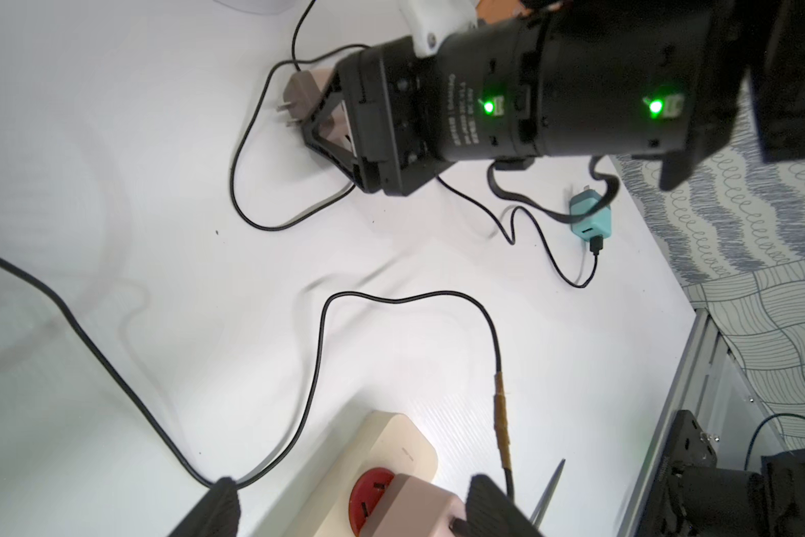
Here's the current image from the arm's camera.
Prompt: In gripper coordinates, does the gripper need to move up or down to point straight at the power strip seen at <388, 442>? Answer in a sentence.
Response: In the gripper's frame, the vertical direction toward the power strip seen at <388, 442> is down.

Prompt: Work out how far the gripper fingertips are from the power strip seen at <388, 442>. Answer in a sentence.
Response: Measured at the fingertips, my distance to the power strip seen at <388, 442> is 4.2 inches.

